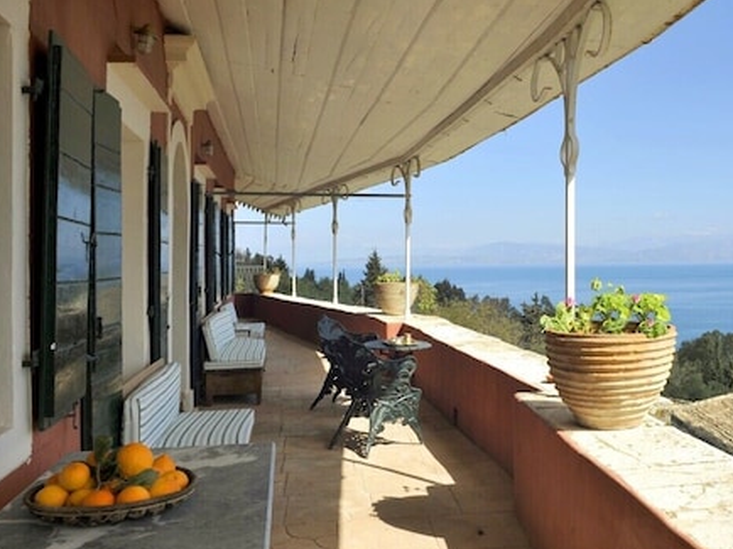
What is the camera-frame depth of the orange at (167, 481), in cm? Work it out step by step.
Edge pixels: (149, 490), (186, 477)
Physical span across the view: about 8.8 cm
Span in pixels = sqrt((186 - 149)^2 + (490 - 477)^2) = 39 px
Focal length: about 680 px
Depth = focal length * physical span / span in pixels = 680 * 8.8 / 39 = 153.4 cm
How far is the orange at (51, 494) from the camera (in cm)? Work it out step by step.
Edge pixels: (34, 496), (68, 496)
Physical span across the view: about 7.2 cm
Span in pixels = 68 - 34 = 34 px
Depth = focal length * physical span / span in pixels = 680 * 7.2 / 34 = 144.0 cm
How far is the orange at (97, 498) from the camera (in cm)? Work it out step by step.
Edge pixels: (81, 502), (115, 499)
Physical span across the view: about 7.2 cm
Span in pixels = sqrt((115 - 81)^2 + (502 - 499)^2) = 34 px
Depth = focal length * physical span / span in pixels = 680 * 7.2 / 34 = 144.0 cm
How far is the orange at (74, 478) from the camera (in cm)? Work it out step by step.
Edge pixels: (57, 477), (91, 477)
Physical span across the view: about 7.4 cm
Span in pixels = 91 - 57 = 34 px
Depth = focal length * physical span / span in pixels = 680 * 7.4 / 34 = 148.0 cm
